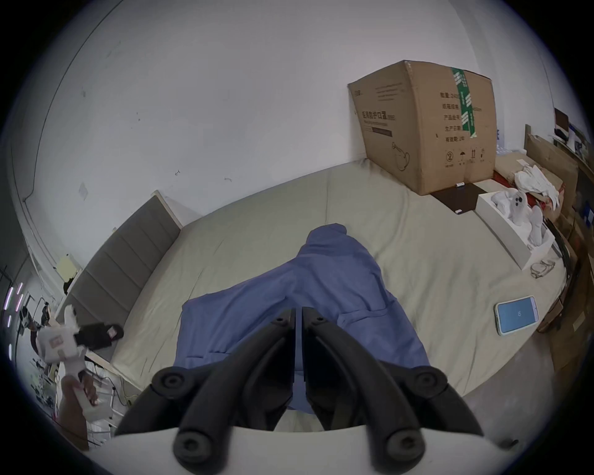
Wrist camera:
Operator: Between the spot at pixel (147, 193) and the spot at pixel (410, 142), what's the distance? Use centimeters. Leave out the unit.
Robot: 174.5
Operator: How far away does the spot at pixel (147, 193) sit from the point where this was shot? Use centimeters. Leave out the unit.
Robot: 106.9
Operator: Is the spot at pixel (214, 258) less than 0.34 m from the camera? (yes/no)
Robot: no
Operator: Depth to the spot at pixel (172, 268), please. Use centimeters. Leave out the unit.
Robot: 77.1
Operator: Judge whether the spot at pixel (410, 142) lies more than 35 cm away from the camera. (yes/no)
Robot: yes
